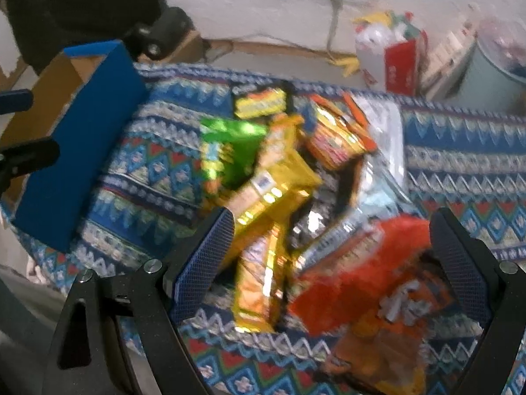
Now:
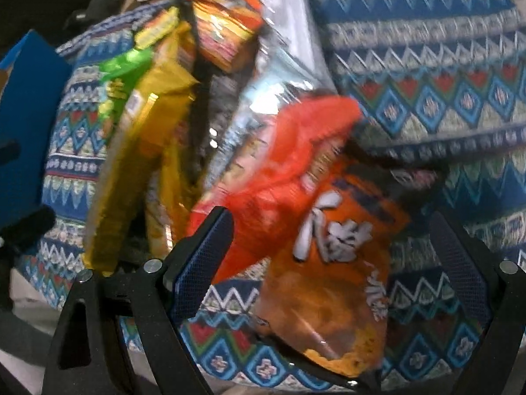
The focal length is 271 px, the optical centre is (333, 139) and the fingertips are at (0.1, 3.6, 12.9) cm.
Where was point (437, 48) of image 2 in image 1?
[481, 179]
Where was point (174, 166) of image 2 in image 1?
[281, 238]
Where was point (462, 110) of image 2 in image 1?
[491, 230]
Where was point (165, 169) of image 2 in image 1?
[274, 239]
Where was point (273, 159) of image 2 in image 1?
[378, 254]
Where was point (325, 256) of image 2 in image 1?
[403, 321]
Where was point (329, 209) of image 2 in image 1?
[410, 291]
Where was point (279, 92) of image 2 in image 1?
[387, 207]
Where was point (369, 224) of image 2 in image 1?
[430, 302]
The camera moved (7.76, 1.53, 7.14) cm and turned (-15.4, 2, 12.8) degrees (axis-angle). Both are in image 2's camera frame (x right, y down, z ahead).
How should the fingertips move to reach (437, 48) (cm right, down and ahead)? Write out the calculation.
Match in image 1: (481, 179)
Lens distortion: too large to triangulate
Depth by eye ~ 24.7 cm
Right of the camera ~ 10.4 cm
Down from the camera ~ -9.1 cm
From the fingertips = (right, down, depth) - fingertips = (10.4, -9.1, 24.7) - (0.1, 3.6, 12.9) = (10.3, -12.7, 11.8) cm
Between the fingers? no
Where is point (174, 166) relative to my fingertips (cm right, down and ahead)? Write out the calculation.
Match in image 1: (281, 238)
Lens distortion: too large to triangulate
Depth by eye ~ 17.6 cm
Right of the camera ~ -11.8 cm
Down from the camera ~ 2.0 cm
From the fingertips = (right, down, depth) - fingertips = (-11.8, 2.0, 17.6) - (0.1, 3.6, 12.9) = (-11.9, -1.6, 4.7) cm
Between the fingers? no
